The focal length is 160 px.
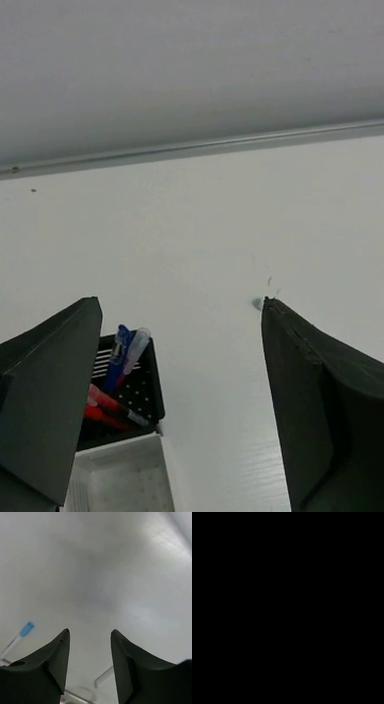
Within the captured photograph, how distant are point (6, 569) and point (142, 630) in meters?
0.215

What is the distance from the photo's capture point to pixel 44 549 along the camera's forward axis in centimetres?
20.6

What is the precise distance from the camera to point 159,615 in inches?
8.73

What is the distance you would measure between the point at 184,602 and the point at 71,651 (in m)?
0.193

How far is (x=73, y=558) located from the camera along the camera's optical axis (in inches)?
8.09

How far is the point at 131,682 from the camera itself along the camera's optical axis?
0.236 feet

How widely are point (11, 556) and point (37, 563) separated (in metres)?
0.039

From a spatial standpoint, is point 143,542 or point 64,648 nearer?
point 64,648

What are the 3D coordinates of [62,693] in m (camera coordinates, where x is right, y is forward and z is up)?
(-0.023, 0.107, -0.058)

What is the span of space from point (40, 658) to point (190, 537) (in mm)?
187

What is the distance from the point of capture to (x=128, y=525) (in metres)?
0.178

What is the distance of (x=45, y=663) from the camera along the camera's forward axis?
0.073 metres

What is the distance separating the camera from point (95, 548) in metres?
0.195

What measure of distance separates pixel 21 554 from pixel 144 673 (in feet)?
0.720

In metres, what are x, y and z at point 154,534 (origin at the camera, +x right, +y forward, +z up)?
(0.064, 0.177, 0.081)

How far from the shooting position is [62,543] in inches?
7.84

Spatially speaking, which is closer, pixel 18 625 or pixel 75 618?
pixel 75 618

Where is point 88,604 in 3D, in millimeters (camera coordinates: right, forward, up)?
(-11, 233, 4)

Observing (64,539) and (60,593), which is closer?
(64,539)

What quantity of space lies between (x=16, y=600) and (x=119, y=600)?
160 mm

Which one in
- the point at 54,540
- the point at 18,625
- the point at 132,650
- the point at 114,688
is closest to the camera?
the point at 132,650

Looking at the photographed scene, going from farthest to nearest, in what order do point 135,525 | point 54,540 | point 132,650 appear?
point 54,540 > point 135,525 > point 132,650

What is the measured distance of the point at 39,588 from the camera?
23.5 cm
